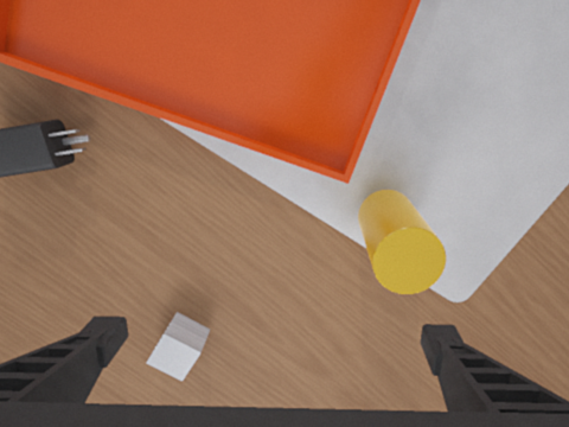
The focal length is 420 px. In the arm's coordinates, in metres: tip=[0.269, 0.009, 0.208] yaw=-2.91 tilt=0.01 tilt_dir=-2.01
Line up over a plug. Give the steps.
Plug: pixel (30, 147)
Going straight down, the gripper lands at: (297, 181)
Error right in the image ≈ -0.173 m
Error up in the image ≈ 0.024 m
Image right, in the arm's axes = (cos(yaw), sin(yaw)) = (cos(-2.91), sin(-2.91)) = (-0.973, -0.230)
Image up, in the arm's axes = (-sin(yaw), cos(yaw)) = (0.230, -0.973)
Move = error right × image right + error up × image up = -0.173 × (-0.973, -0.230) + 0.024 × (0.230, -0.973) = (0.174, 0.016) m
Target = tip + move = (0.269, 0.009) + (0.174, 0.016) = (0.443, 0.025) m
Length of the move = √(0.174² + 0.016²) = 0.175 m
Lined up already (within 0.02 m)? 0.175 ≥ 0.02, so no
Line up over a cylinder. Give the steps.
Cylinder: pixel (400, 243)
Going straight down, the gripper lands at: (297, 181)
Error right in the image ≈ 0.060 m
Error up in the image ≈ -0.014 m
Image right, in the arm's axes = (cos(yaw), sin(yaw)) = (cos(-2.91), sin(-2.91)) = (-0.973, -0.230)
Image up, in the arm's axes = (-sin(yaw), cos(yaw)) = (0.230, -0.973)
Move = error right × image right + error up × image up = 0.060 × (-0.973, -0.230) + (-0.014) × (0.230, -0.973) = (-0.062, 0.000) m
Target = tip + move = (0.269, 0.009) + (-0.062, 0.000) = (0.207, 0.009) m
Length of the move = √((-0.062)² + 0.000²) = 0.062 m
Lined up already (within 0.02 m)? 0.062 ≥ 0.02, so no
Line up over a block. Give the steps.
Block: pixel (179, 346)
Going straight down, the gripper lands at: (297, 181)
Error right in the image ≈ -0.087 m
Error up in the image ≈ -0.123 m
Image right, in the arm's axes = (cos(yaw), sin(yaw)) = (cos(-2.91), sin(-2.91)) = (-0.973, -0.230)
Image up, in the arm's axes = (-sin(yaw), cos(yaw)) = (0.230, -0.973)
Move = error right × image right + error up × image up = -0.087 × (-0.973, -0.230) + (-0.123) × (0.230, -0.973) = (0.056, 0.140) m
Target = tip + move = (0.269, 0.009) + (0.056, 0.140) = (0.325, 0.149) m
Length of the move = √(0.056² + 0.140²) = 0.151 m
Lined up already (within 0.02 m)? 0.151 ≥ 0.02, so no
